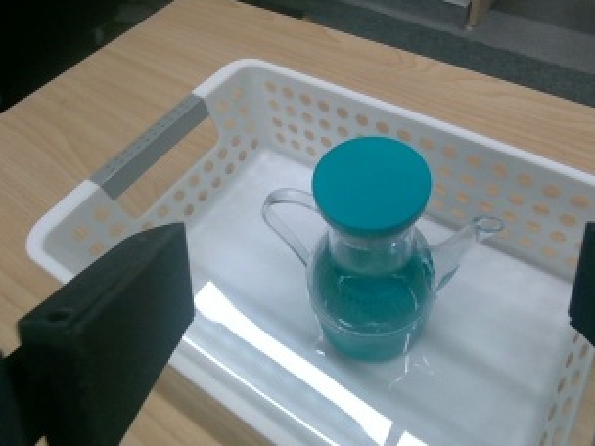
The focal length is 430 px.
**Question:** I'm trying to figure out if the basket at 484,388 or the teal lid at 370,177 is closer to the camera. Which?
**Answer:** teal lid

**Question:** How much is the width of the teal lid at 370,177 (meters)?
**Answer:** 0.043

